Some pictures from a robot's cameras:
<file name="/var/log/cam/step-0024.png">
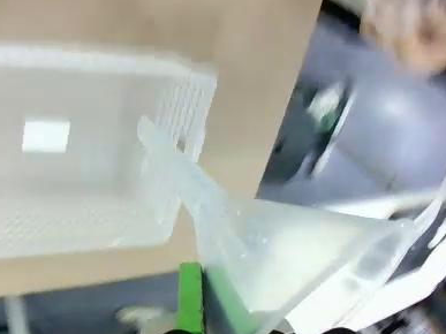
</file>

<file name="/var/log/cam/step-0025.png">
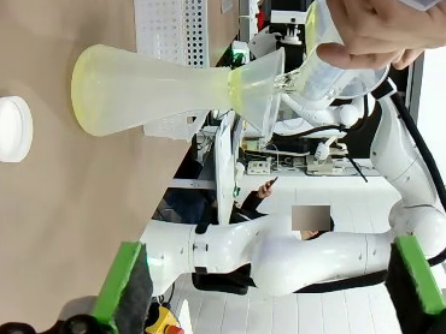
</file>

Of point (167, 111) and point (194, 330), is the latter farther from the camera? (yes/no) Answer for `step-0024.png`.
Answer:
no
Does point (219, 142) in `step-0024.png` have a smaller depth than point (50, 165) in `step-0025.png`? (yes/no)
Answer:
no
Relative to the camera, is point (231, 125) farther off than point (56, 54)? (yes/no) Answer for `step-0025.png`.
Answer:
yes
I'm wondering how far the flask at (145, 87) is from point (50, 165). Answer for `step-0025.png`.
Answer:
124 mm
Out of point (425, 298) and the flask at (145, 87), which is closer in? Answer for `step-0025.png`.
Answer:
point (425, 298)
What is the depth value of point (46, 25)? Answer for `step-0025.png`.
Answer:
378 mm
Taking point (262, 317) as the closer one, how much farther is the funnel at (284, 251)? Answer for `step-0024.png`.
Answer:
20 mm
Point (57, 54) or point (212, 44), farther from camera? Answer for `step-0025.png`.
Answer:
point (212, 44)
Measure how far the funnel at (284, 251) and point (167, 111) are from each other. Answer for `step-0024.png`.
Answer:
380 mm
